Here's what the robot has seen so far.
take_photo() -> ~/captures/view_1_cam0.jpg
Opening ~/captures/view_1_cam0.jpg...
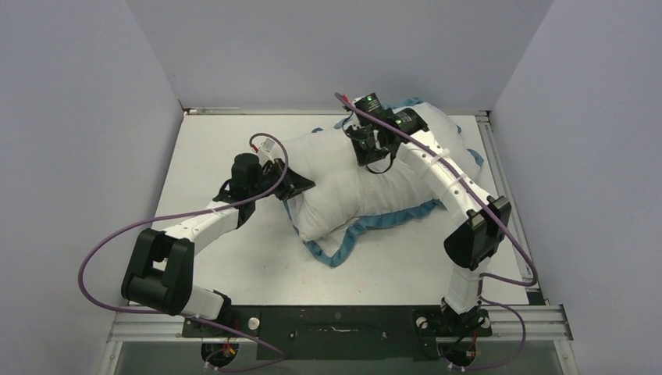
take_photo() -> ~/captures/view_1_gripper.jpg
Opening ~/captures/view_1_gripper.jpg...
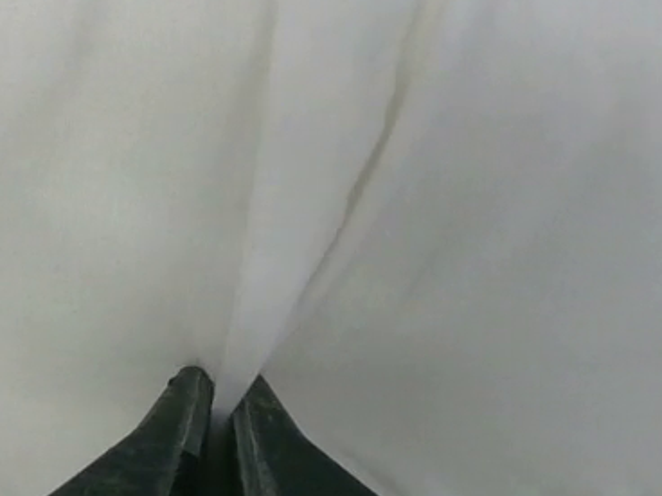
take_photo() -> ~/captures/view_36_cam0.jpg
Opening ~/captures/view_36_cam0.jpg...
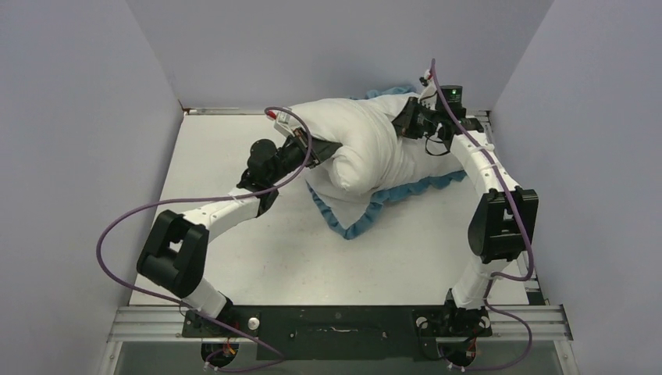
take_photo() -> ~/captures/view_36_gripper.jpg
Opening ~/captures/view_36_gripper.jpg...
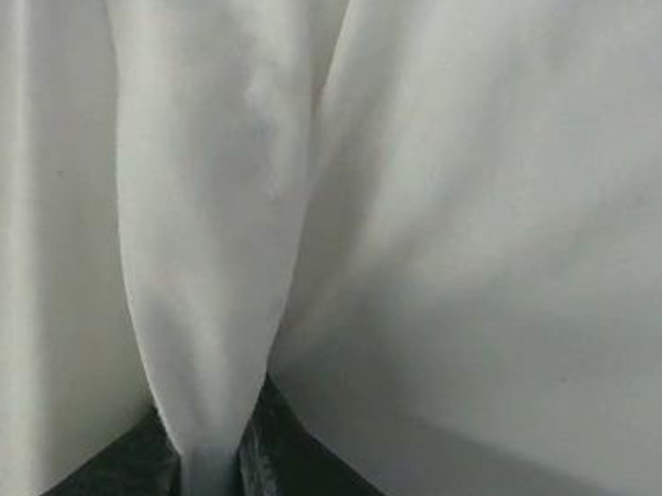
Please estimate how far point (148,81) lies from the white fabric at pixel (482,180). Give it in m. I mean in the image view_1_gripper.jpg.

approx 0.062 m

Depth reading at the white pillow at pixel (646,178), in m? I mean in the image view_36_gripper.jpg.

0.133 m.

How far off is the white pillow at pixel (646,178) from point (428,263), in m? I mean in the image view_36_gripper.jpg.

approx 0.037 m

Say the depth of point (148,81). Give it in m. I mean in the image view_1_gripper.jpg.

I'd say 0.138 m.

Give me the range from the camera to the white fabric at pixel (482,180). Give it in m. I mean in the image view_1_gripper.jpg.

About 0.144 m.

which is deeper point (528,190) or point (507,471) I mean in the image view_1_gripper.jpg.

Point (507,471) is the more distant one.

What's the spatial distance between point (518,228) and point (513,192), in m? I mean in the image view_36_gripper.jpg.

It comes to 0.006 m.

